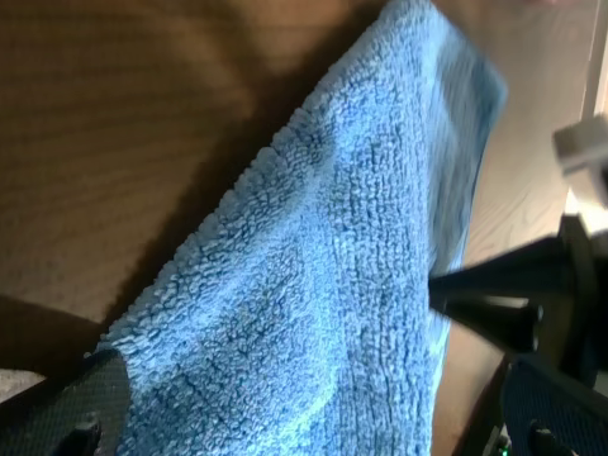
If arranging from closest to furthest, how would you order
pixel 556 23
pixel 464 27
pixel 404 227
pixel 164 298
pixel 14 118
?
pixel 14 118 → pixel 164 298 → pixel 404 227 → pixel 464 27 → pixel 556 23

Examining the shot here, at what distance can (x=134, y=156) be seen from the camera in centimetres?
9.5

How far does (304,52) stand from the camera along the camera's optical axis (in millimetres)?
134

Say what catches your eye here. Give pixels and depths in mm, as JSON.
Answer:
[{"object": "cloth", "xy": [333, 253], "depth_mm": 153}]

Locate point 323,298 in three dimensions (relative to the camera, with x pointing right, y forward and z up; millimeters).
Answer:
(7, 152, -26)

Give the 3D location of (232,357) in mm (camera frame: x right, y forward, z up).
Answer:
(-21, 122, -38)

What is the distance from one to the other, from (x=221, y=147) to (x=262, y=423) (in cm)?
9.0

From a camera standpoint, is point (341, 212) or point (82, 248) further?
point (341, 212)

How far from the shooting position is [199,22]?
0.334ft

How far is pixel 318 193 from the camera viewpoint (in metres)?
0.142

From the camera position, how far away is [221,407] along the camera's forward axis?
4.75 inches

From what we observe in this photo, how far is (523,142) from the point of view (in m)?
0.416

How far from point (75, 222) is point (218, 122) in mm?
45

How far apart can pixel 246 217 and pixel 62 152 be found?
1.92 inches

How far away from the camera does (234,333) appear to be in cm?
12.2

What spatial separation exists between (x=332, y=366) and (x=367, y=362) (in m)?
0.019

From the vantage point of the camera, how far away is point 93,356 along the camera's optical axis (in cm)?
9.0

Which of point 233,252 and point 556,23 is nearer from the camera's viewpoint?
point 233,252
